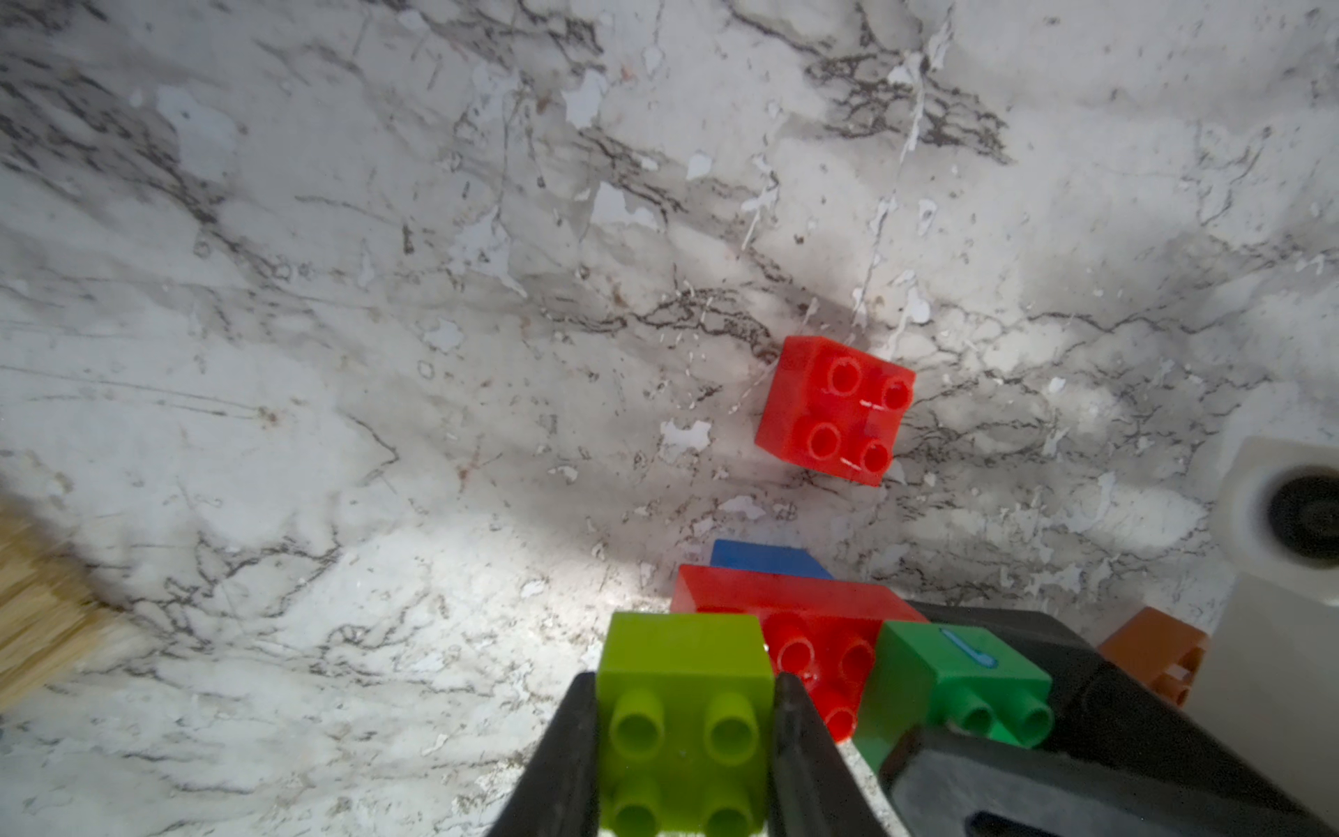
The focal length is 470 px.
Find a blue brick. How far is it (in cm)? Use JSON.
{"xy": [732, 553], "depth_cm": 13.6}
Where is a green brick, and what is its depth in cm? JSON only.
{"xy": [946, 678], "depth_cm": 9.6}
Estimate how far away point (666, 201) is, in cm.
12.4
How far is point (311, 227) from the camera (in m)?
0.108
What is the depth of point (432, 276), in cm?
11.5
